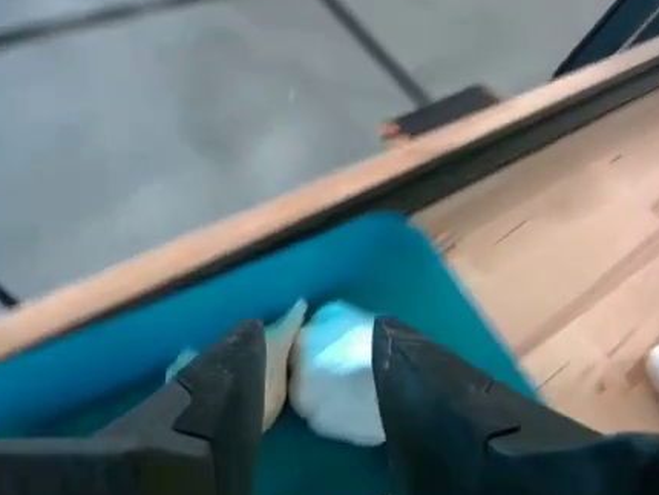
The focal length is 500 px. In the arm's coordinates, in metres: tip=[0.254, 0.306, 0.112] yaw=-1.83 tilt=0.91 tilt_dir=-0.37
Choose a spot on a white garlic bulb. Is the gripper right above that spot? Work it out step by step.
White garlic bulb: pixel (339, 377)
Spot straight below the gripper: (263, 447)
Gap right in the image ~ 0.024 m
Gap up in the image ~ 0.019 m
Image right, in the arm's axes = (cos(yaw), sin(yaw)) = (cos(-1.83), sin(-1.83)) = (-0.256, -0.967)
Image up, in the arm's axes = (-sin(yaw), cos(yaw)) = (0.967, -0.256)
Move = gap right * image right + gap up * image up = 0.024 * (-0.256, -0.967) + 0.019 * (0.967, -0.256) = (0.012, -0.028) m
Target = tip + move = (0.254, 0.306) + (0.012, -0.028) = (0.266, 0.278) m
Distance to move = sqrt(0.012**2 + (-0.028)**2) = 0.030 m
Lined up (within 0.02 m)? 0.030 >= 0.02, so no
